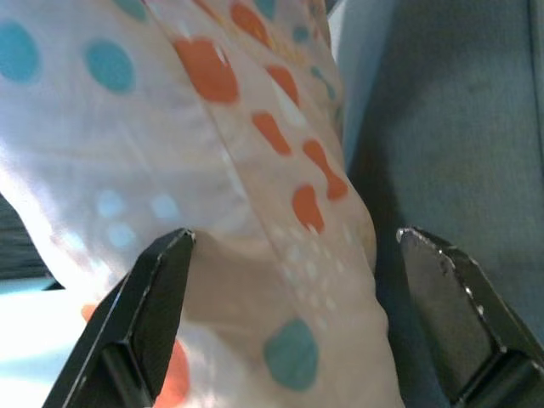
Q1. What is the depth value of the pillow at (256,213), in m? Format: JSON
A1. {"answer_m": 0.121}

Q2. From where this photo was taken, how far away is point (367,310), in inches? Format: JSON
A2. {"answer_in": 6.0}

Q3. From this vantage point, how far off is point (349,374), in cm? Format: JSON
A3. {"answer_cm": 13.0}

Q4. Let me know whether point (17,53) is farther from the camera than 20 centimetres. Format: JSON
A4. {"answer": false}

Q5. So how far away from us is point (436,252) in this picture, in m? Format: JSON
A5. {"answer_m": 0.093}

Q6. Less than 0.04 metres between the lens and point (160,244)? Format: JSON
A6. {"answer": false}

